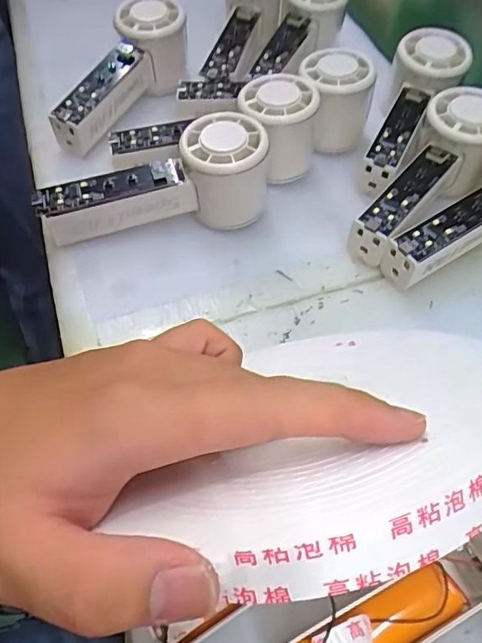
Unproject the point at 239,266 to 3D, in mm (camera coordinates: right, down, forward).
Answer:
(-1, -37, 359)

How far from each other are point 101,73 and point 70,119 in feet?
0.175

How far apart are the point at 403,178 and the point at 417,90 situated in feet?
0.339

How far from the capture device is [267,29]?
1.621 ft

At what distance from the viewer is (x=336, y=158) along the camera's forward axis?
0.431m

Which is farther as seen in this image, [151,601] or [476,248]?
[476,248]

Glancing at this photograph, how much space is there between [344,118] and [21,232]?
0.435m

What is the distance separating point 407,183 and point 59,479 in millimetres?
308

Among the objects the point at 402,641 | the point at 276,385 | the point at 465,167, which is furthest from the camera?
the point at 465,167

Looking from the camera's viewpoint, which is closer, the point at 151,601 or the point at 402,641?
the point at 151,601

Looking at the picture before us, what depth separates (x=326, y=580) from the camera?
12.1 cm

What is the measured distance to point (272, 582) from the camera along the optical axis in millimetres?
122

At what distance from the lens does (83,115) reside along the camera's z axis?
0.392m

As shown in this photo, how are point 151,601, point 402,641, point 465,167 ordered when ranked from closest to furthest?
point 151,601 < point 402,641 < point 465,167

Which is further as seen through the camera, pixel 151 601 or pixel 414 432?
pixel 414 432

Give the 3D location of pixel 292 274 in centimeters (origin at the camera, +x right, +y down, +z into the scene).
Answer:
(3.5, -3.2, 35.9)

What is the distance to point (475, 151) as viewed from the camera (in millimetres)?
374

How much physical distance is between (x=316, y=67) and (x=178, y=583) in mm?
397

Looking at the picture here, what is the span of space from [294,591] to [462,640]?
0.168 meters

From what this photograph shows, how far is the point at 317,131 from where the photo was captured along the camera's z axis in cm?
41.3

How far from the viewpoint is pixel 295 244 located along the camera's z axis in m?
0.372

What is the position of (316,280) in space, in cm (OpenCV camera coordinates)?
(5.1, -2.8, 35.6)

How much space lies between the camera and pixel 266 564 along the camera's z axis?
121 mm
